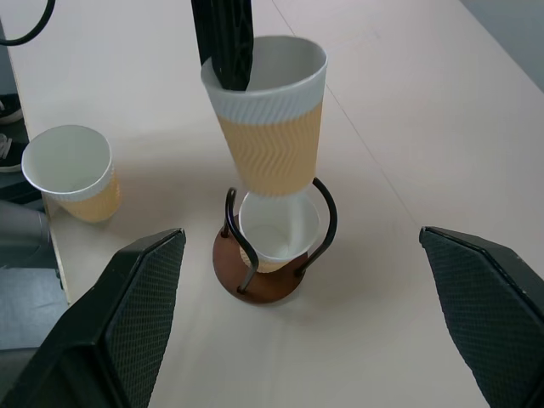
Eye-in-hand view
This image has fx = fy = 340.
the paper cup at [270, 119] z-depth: 166 millimetres
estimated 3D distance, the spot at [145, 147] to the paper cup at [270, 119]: 271 millimetres
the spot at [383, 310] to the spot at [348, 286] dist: 45 millimetres
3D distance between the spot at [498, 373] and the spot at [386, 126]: 443 millimetres
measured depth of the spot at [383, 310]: 355 millimetres
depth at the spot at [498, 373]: 69 millimetres
